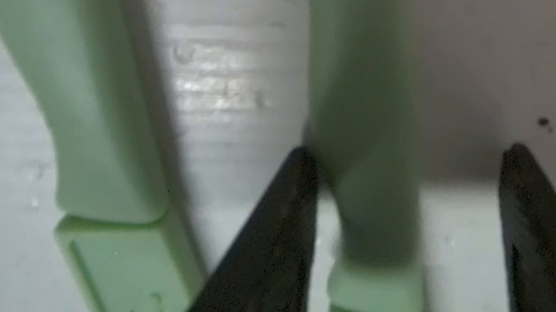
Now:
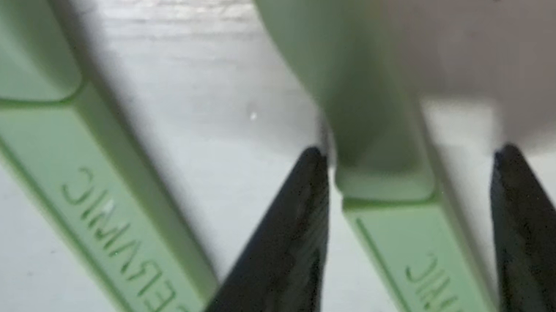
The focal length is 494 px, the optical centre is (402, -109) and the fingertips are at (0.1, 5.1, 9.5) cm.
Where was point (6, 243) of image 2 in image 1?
out of view
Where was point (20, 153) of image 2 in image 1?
[97, 277]
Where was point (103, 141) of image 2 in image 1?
[180, 265]
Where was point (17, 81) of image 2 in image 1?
[114, 203]
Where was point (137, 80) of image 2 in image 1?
[212, 202]
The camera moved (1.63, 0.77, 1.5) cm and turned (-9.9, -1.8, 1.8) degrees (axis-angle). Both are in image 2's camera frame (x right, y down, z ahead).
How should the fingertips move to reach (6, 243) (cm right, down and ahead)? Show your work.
Same point in image 1: out of view, so can't triangulate
Estimated depth ≈ 10.1 cm
Right of the camera ≈ -8.1 cm
Down from the camera ≈ 6.7 cm
From the fingertips = (right, down, depth) − fingertips = (-8.1, 6.7, 10.1) − (0.1, 5.1, 9.5) = (-8.2, 1.6, 0.6) cm
Between the fingers? no
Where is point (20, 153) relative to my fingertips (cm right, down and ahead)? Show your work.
Same point in image 1: (97, 277)
Lens distortion: small
With the camera's turn undone = (97, 277) rotated by (9.9, 1.8, -1.8) degrees = (158, 157)
Shift in x = 158 − 20 = 138 px
Pixels from centre = 158 − 402 = -244 px
Depth = (focal length × move right − pixels from centre × move ahead) / shift = (494 × 1.63 − (-244) × 1.5) / 138 = (805.22 − (-366)) / 138 = 1171.22 / 138 = 8.5 cm
Right of the camera ≈ -6.6 cm
Down from the camera ≈ 4.2 cm
From the fingertips = (right, down, depth) − fingertips = (-6.6, 4.2, 8.5) − (0.1, 5.1, 9.5) = (-6.7, -0.9, -1.0) cm
Between the fingers? no
